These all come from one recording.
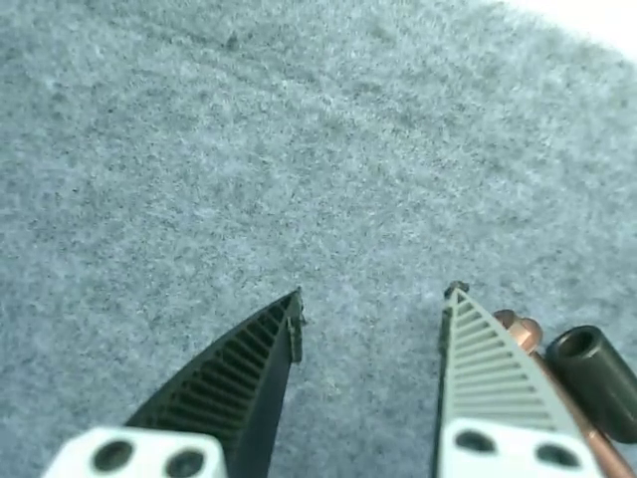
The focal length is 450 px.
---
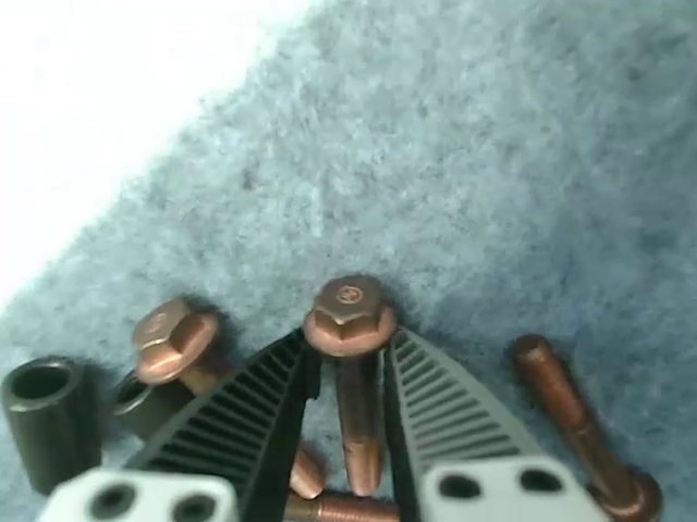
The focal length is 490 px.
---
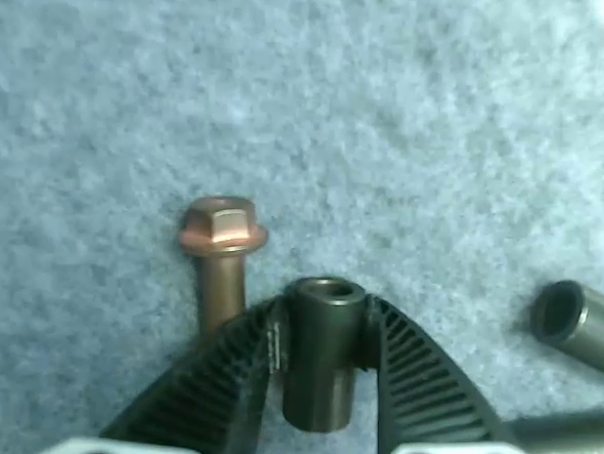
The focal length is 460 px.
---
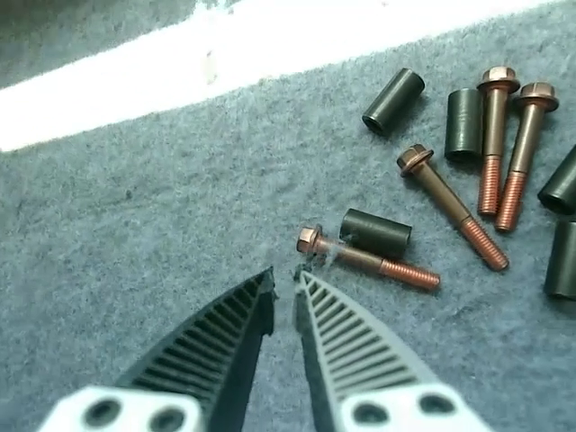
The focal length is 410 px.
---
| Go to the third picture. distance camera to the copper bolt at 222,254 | 0.108 m |
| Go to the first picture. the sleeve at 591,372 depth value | 0.135 m |
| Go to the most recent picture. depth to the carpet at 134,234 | 0.258 m |
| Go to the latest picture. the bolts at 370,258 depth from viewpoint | 0.211 m |
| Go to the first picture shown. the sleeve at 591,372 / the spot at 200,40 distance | 0.159 m |
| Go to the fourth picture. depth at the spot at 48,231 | 0.276 m |
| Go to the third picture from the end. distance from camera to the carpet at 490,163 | 0.100 m |
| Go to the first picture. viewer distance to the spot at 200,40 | 0.145 m |
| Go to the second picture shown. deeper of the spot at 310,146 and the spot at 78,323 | The spot at 78,323 |
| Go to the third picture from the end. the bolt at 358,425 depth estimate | 0.123 m |
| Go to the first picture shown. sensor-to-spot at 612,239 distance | 0.145 m |
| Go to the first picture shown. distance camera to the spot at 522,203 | 0.145 m |
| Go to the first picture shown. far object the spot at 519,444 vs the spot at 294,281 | The spot at 294,281 |
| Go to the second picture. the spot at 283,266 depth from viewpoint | 0.112 m |
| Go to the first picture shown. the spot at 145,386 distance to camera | 0.158 m |
